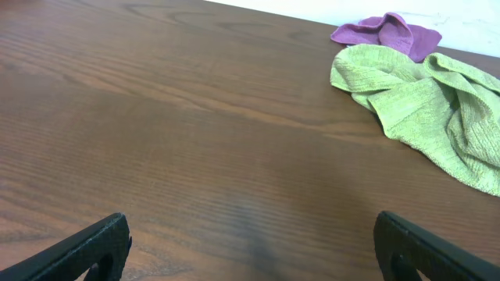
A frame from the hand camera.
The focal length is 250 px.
the green towel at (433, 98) approach depth from fingertips (mm) = 238
the green towel L/R of the fingertips = right
